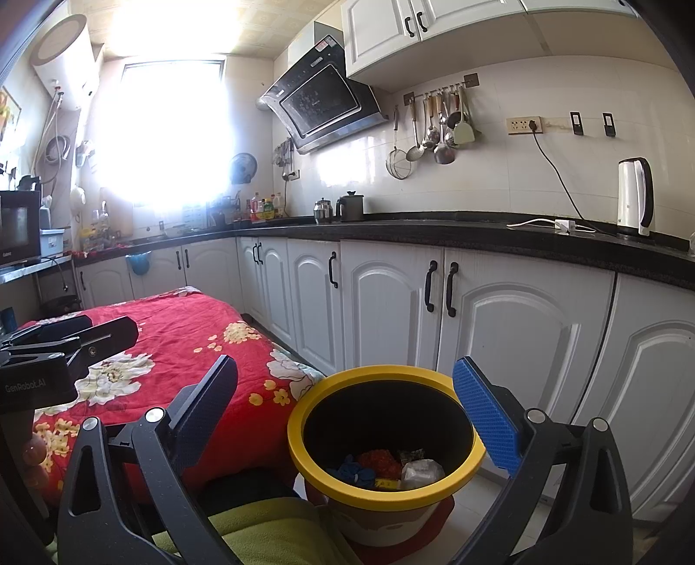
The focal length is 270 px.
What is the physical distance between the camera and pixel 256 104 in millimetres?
2165

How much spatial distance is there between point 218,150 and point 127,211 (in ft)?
3.318

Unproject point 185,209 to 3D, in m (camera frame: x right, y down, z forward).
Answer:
(-1.414, -0.672, 1.980)

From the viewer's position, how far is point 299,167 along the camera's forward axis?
6.734 feet

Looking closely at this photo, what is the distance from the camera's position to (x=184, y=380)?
31.6 cm

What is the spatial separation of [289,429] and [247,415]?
59mm

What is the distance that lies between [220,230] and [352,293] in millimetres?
1670

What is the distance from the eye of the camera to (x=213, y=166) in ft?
6.769

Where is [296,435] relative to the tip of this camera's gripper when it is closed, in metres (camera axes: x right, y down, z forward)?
(-0.062, 0.152, 0.164)

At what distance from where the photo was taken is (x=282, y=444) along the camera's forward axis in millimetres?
298

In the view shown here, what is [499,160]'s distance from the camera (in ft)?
2.855

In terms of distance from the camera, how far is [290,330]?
135.7 cm

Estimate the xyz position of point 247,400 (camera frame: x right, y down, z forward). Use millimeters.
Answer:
(-121, 142, 293)

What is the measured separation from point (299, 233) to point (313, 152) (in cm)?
114.4

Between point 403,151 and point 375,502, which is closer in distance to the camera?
point 375,502

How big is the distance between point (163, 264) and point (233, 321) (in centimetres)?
143.5

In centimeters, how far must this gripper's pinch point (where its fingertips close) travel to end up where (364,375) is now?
33.0

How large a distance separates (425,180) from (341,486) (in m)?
1.271

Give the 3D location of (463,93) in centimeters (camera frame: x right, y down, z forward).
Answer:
(53.0, -85.9, 87.8)

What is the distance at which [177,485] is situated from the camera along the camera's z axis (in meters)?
0.041

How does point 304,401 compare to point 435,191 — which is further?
point 435,191

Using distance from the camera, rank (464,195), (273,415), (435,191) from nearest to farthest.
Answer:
(273,415) < (464,195) < (435,191)

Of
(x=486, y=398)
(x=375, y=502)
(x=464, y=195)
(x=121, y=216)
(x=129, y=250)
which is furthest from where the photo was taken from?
(x=121, y=216)

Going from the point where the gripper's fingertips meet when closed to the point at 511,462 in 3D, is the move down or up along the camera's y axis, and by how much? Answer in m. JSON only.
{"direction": "down", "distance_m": 0.019}

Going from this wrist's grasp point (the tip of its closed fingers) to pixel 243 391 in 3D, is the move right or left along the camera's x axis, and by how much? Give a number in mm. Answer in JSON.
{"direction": "left", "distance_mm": 132}

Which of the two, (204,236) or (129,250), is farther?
(204,236)

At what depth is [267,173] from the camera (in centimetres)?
237.1
